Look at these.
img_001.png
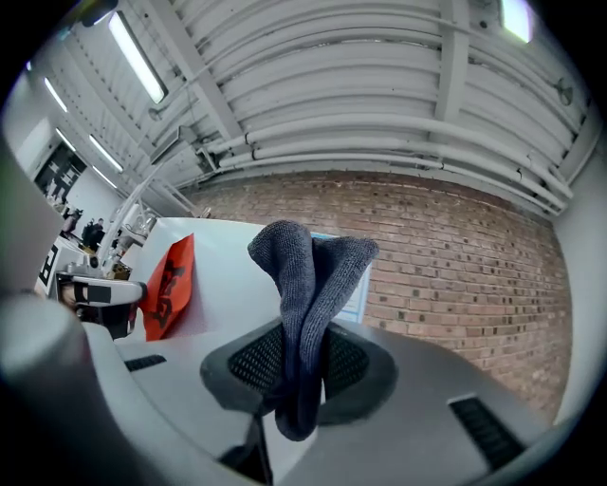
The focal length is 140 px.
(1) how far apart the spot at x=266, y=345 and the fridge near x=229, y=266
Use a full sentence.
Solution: Going straight from the spot at x=266, y=345 to the fridge near x=229, y=266 covers 11.5 cm.
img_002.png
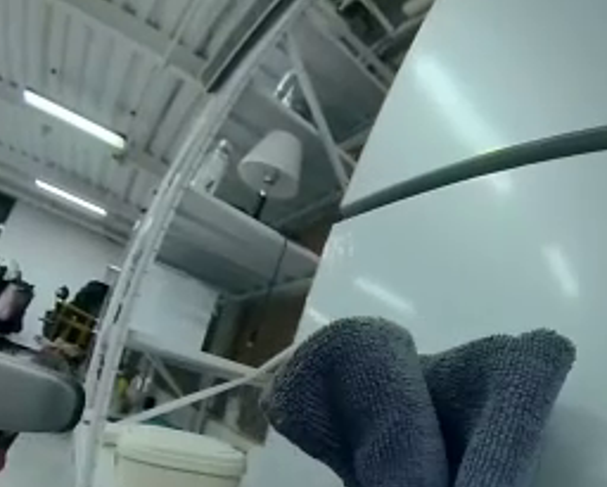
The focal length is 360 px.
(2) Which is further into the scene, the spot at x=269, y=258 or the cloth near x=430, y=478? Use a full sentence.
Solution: When the spot at x=269, y=258 and the cloth near x=430, y=478 are compared by camera distance, the farther is the spot at x=269, y=258.
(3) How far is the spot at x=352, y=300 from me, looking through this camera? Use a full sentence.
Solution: The distance between the camera and the spot at x=352, y=300 comes out to 19.5 cm.
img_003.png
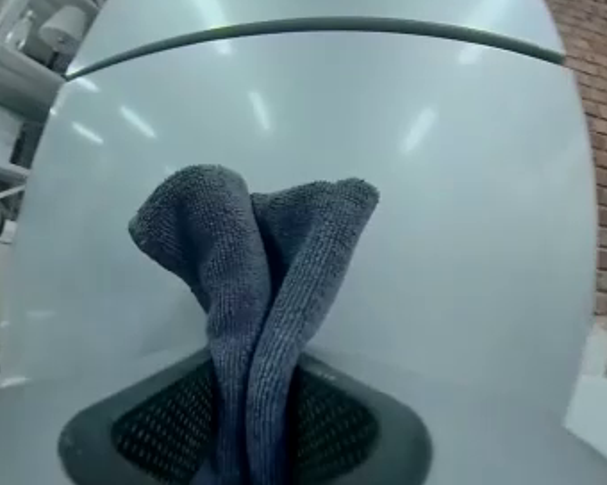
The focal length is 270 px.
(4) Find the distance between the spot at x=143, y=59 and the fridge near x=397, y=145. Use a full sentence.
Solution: The 3D distance between the spot at x=143, y=59 and the fridge near x=397, y=145 comes to 22.7 cm.
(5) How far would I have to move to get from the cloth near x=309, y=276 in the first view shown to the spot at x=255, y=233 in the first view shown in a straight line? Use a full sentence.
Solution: The direct distance between the cloth near x=309, y=276 in the first view shown and the spot at x=255, y=233 in the first view shown works out to 11.1 cm.
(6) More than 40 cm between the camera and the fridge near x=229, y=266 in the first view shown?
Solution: Nope.
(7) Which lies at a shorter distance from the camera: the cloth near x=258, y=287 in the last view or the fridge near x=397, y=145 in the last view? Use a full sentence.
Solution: Looking at the cloth near x=258, y=287 in the last view and the fridge near x=397, y=145 in the last view, what sits nearer the lens is the cloth.
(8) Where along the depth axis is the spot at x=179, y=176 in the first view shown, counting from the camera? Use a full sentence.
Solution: From where the picture was taken, the spot at x=179, y=176 in the first view shown is about 163.8 cm away.
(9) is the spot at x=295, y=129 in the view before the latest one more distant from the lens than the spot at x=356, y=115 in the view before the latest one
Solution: Nope.
